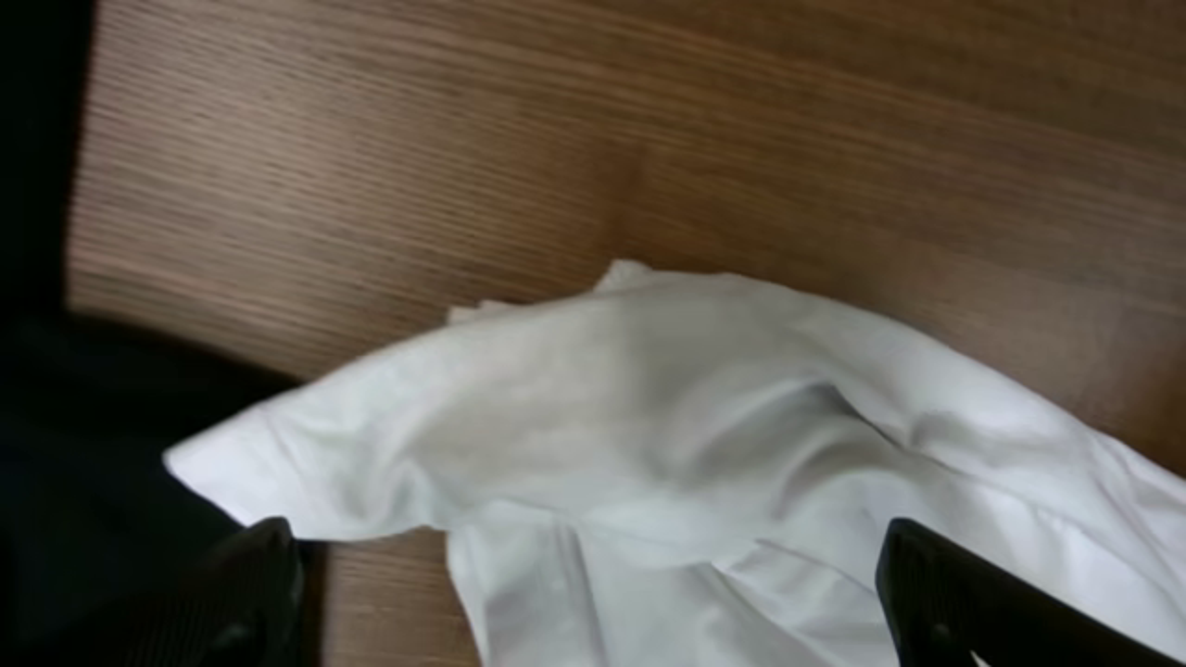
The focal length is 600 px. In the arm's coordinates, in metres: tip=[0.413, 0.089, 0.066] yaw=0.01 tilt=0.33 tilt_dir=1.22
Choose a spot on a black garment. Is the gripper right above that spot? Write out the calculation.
Black garment: pixel (113, 391)
Going straight down, the gripper lands at: (560, 422)
Gap right in the picture ≈ -0.105 m
Gap up in the picture ≈ 0.013 m
Picture right, in the arm's axes = (cos(yaw), sin(yaw)) = (cos(0.01), sin(0.01)) = (1.000, 0.010)
Picture up, in the arm's axes = (-sin(yaw), cos(yaw)) = (-0.010, 1.000)
Move = gap right × picture right + gap up × picture up = -0.105 × (1.000, 0.010) + 0.013 × (-0.010, 1.000) = (-0.105, 0.012) m
Target = tip + move = (0.413, 0.089) + (-0.105, 0.012) = (0.308, 0.101) m
Length of the move = √((-0.105)² + 0.012²) = 0.106 m
Lined up (within 0.02 m)? 0.106 ≥ 0.02, so no
